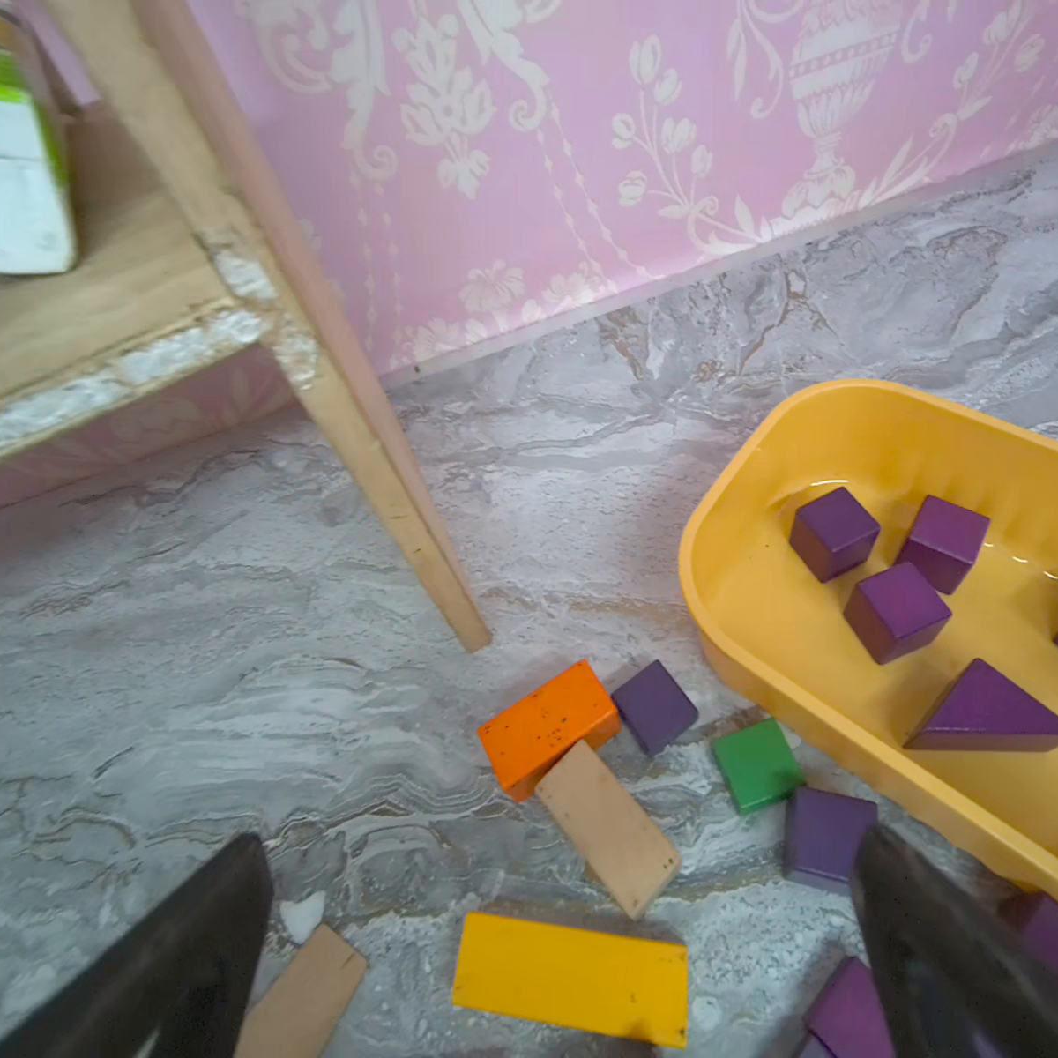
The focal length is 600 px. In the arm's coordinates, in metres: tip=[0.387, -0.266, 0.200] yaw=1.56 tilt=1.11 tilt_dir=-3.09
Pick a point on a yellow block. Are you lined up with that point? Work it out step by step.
Yellow block: at (571, 976)
Spot straight below the gripper: (618, 935)
Gap right in the image ≈ -0.019 m
Gap up in the image ≈ -0.012 m
Image right, in the arm's axes = (cos(yaw), sin(yaw)) = (cos(1.56), sin(1.56)) = (0.011, 1.000)
Image up, in the arm's axes = (-sin(yaw), cos(yaw)) = (-1.000, 0.011)
Move = gap right × image right + gap up × image up = -0.019 × (0.011, 1.000) + (-0.012) × (-1.000, 0.011) = (0.012, -0.019) m
New position = tip + move = (0.387, -0.266) + (0.012, -0.019) = (0.399, -0.285) m
Distance to move = √(0.012² + (-0.019)²) = 0.022 m
Lined up (within 0.02 m)? 0.022 ≥ 0.02, so no
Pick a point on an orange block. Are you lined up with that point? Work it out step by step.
Orange block: at (549, 729)
Spot straight below the gripper: (618, 935)
Gap right in the image ≈ -0.026 m
Gap up in the image ≈ 0.072 m
Image right, in the arm's axes = (cos(yaw), sin(yaw)) = (cos(1.56), sin(1.56)) = (0.011, 1.000)
Image up, in the arm's axes = (-sin(yaw), cos(yaw)) = (-1.000, 0.011)
Move = gap right × image right + gap up × image up = -0.026 × (0.011, 1.000) + 0.072 × (-1.000, 0.011) = (-0.072, -0.025) m
New position = tip + move = (0.387, -0.266) + (-0.072, -0.025) = (0.315, -0.291) m
Distance to move = √((-0.072)² + (-0.025)²) = 0.076 m
Lined up (within 0.02 m)? 0.076 ≥ 0.02, so no
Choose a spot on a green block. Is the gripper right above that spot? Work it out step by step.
Green block: at (756, 764)
Spot straight below the gripper: (618, 935)
Gap right in the image ≈ 0.063 m
Gap up in the image ≈ 0.057 m
Image right, in the arm's axes = (cos(yaw), sin(yaw)) = (cos(1.56), sin(1.56)) = (0.011, 1.000)
Image up, in the arm's axes = (-sin(yaw), cos(yaw)) = (-1.000, 0.011)
Move = gap right × image right + gap up × image up = 0.063 × (0.011, 1.000) + 0.057 × (-1.000, 0.011) = (-0.056, 0.064) m
New position = tip + move = (0.387, -0.266) + (-0.056, 0.064) = (0.331, -0.202) m
Distance to move = √((-0.056)² + 0.064²) = 0.085 m
Lined up (within 0.02 m)? 0.085 ≥ 0.02, so no
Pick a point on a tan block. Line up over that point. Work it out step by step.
Tan block: at (607, 830)
Spot straight below the gripper: (618, 935)
Gap right in the image ≈ -0.002 m
Gap up in the image ≈ 0.032 m
Image right, in the arm's axes = (cos(yaw), sin(yaw)) = (cos(1.56), sin(1.56)) = (0.011, 1.000)
Image up, in the arm's axes = (-sin(yaw), cos(yaw)) = (-1.000, 0.011)
Move = gap right × image right + gap up × image up = -0.002 × (0.011, 1.000) + 0.032 × (-1.000, 0.011) = (-0.032, -0.002) m
New position = tip + move = (0.387, -0.266) + (-0.032, -0.002) = (0.355, -0.268) m
Distance to move = √((-0.032)² + (-0.002)²) = 0.032 m
Lined up before the move (within 0.02 m)? 0.032 ≥ 0.02, so no
